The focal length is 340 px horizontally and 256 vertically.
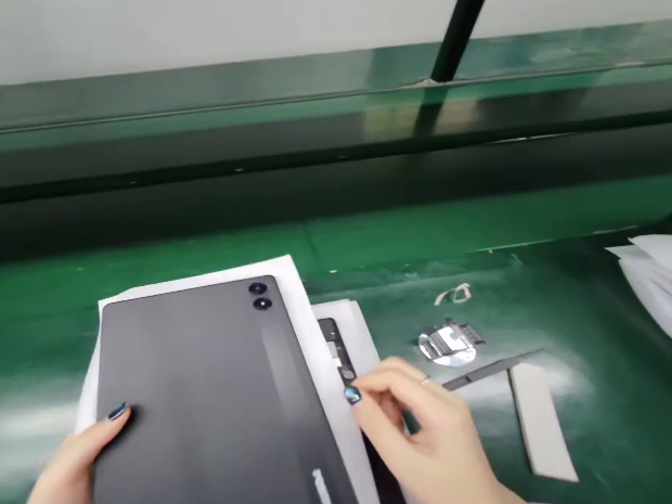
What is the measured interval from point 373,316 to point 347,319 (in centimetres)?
3.5

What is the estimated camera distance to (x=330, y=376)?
0.275 metres

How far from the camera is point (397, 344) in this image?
389mm

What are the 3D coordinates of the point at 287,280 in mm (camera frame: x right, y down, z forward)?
(-48, 35, 321)

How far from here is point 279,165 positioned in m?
0.607

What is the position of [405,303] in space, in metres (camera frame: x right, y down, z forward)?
(0.076, 0.079, 0.418)

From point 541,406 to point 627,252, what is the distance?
0.273 metres

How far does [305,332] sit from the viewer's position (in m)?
0.291

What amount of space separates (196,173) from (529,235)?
546 millimetres

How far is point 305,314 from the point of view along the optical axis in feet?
0.991

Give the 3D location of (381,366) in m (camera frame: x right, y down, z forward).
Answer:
(0.030, 0.111, 0.265)

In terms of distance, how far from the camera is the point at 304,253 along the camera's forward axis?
1.521ft

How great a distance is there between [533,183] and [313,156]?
1.772ft

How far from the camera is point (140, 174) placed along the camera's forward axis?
552 mm

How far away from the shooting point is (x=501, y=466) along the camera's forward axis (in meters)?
0.329

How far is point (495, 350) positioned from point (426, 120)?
892mm

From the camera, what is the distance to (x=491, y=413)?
35.8 cm
